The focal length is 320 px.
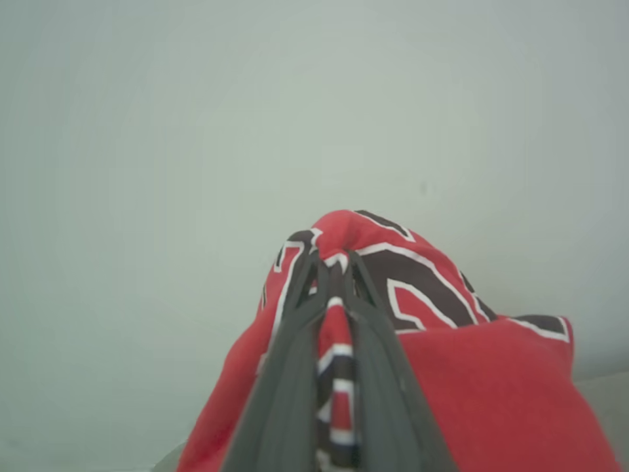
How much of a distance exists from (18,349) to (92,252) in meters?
0.26

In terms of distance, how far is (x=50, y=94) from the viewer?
416 millimetres

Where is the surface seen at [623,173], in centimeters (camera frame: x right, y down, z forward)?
(44.8, -9.2, 43.3)

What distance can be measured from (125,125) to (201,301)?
0.27 m

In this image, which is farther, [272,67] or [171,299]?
[171,299]

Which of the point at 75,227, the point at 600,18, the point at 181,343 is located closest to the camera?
the point at 600,18

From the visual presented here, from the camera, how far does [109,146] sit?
43.5cm

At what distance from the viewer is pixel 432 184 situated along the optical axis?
0.44 meters

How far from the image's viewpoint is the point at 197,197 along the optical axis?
1.490ft

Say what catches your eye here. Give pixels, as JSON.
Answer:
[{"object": "red garment", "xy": [493, 393]}]

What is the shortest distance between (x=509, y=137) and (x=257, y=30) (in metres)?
0.35

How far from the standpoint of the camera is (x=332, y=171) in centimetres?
44.0

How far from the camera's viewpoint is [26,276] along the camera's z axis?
1.625ft

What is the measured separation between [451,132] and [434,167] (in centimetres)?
4.9

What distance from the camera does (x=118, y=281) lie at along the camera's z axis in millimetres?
495

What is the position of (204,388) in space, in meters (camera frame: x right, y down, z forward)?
(-0.196, 0.273, 0.555)

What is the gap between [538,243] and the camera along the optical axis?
46.6 centimetres

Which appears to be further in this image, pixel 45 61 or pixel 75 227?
pixel 75 227
